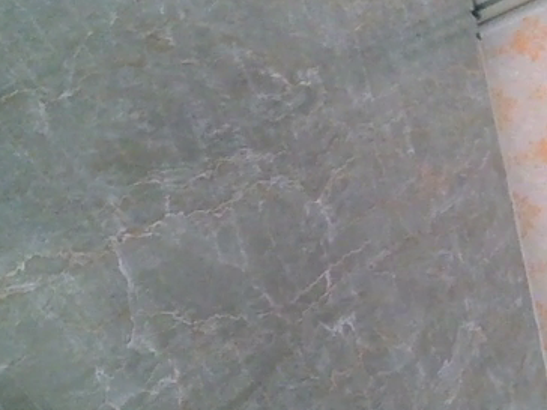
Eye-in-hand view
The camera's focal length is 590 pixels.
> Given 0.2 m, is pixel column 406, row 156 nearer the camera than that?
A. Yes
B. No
B
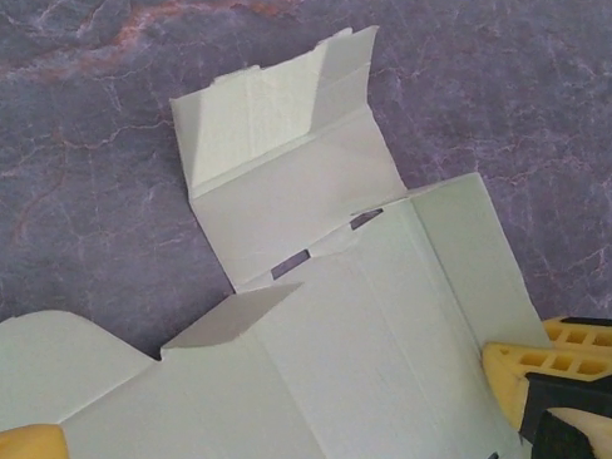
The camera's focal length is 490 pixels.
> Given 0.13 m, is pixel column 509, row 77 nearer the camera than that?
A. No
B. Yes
A
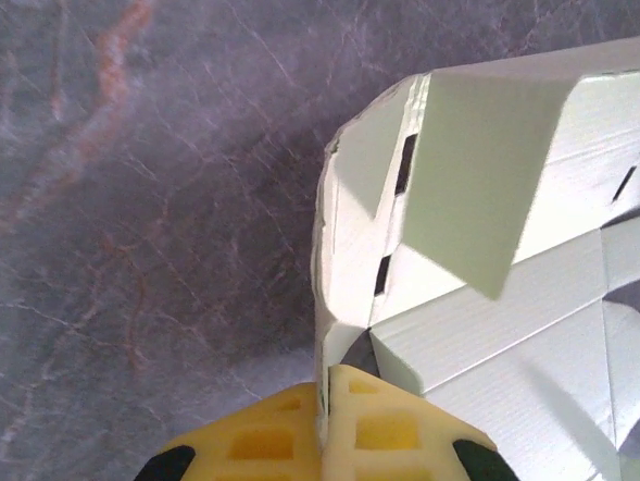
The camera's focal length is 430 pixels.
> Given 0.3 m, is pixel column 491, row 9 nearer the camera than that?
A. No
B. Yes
B
